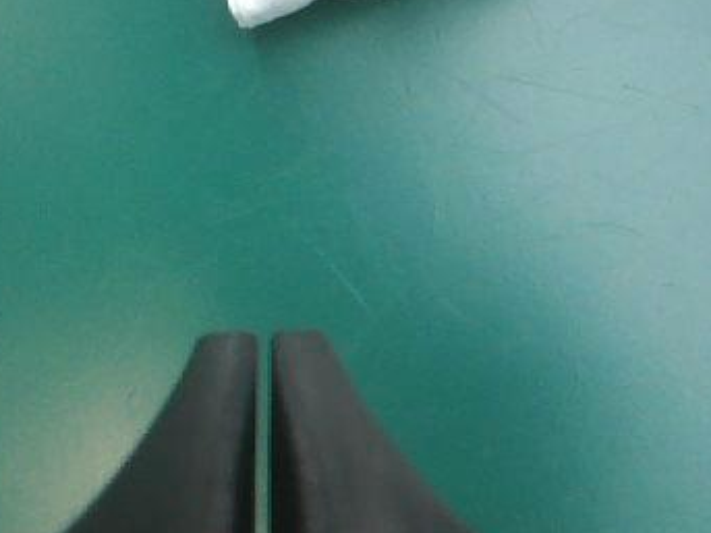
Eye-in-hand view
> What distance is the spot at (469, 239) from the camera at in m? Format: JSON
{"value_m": 0.322}
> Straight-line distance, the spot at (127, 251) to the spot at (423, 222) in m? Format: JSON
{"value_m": 0.099}
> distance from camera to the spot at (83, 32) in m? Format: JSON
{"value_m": 0.342}
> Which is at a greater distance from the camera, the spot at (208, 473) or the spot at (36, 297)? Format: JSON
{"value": "spot at (36, 297)"}
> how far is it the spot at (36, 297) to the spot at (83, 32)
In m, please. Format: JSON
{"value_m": 0.093}
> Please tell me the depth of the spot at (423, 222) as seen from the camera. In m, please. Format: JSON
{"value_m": 0.324}
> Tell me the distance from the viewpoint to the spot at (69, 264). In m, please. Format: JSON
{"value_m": 0.343}
